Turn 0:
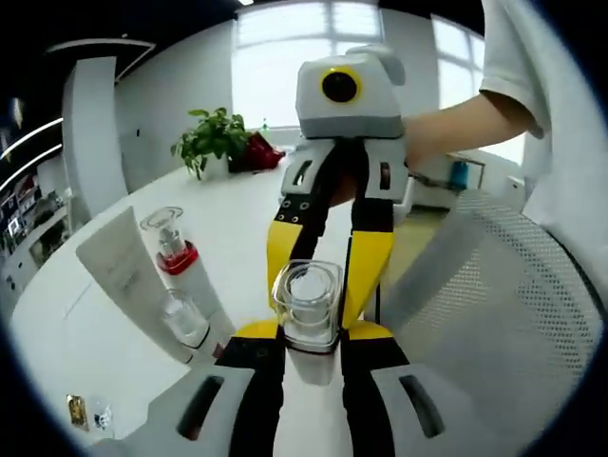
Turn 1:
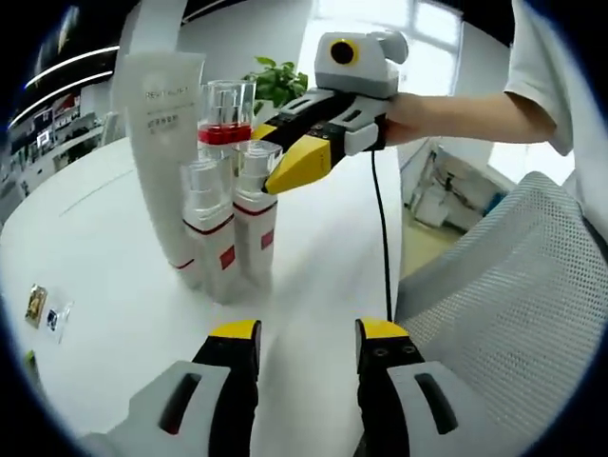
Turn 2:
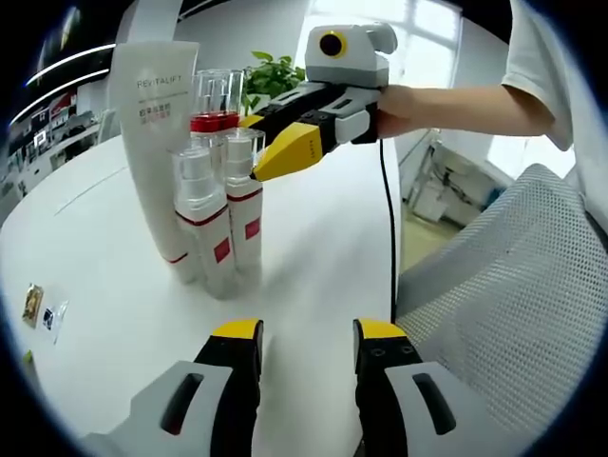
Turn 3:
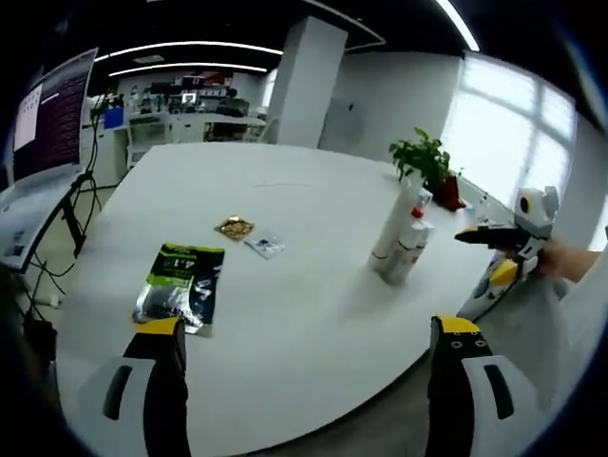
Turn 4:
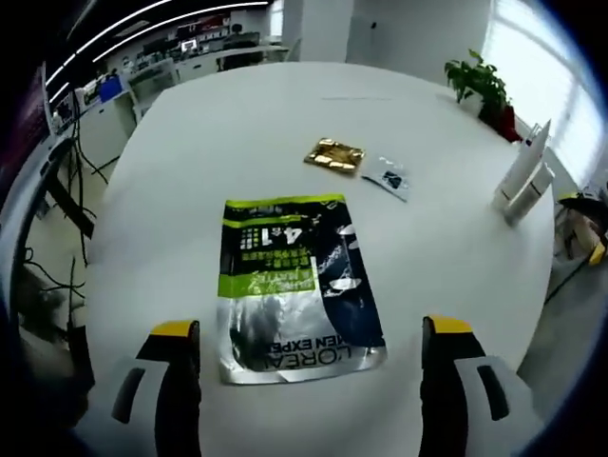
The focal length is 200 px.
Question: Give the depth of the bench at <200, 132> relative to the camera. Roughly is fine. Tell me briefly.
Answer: Roughly 0.28m.

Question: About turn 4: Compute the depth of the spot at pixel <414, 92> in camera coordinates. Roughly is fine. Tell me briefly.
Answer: About 0.56m.

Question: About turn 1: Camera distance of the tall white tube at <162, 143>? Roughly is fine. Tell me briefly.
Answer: Depth: 0.09m.

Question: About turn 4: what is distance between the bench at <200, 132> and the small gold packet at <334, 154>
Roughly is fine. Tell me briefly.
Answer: Close to 0.23m.

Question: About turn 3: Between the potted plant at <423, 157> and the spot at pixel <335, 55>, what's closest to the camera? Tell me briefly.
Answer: the potted plant at <423, 157>

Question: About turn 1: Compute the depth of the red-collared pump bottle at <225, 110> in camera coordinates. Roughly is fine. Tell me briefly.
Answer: The depth is 0.12m.

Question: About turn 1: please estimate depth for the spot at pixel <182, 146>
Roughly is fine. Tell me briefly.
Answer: Around 0.10m.

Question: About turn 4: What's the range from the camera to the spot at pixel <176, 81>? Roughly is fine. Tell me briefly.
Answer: I'd estimate 1.00m.

